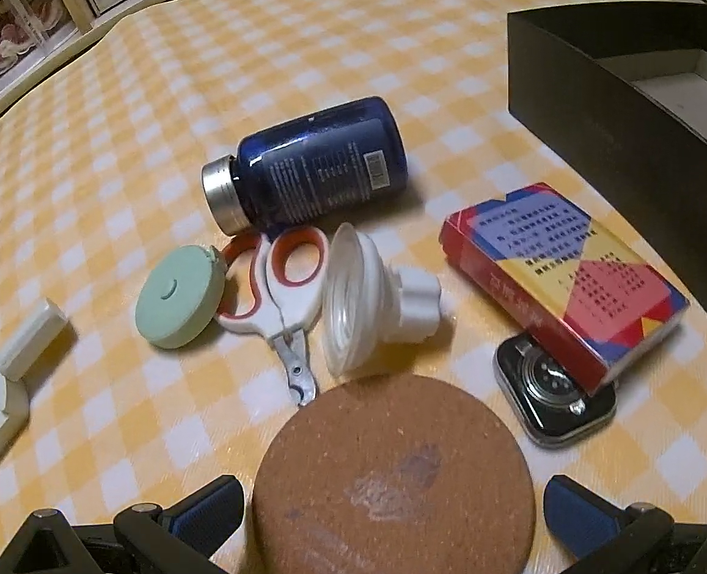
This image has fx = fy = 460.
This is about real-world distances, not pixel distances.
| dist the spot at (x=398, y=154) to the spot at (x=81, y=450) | 199 mm |
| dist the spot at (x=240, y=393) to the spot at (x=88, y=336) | 104 mm |
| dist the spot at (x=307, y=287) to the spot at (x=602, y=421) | 131 mm |
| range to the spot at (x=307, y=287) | 199 mm |
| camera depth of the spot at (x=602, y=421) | 138 mm |
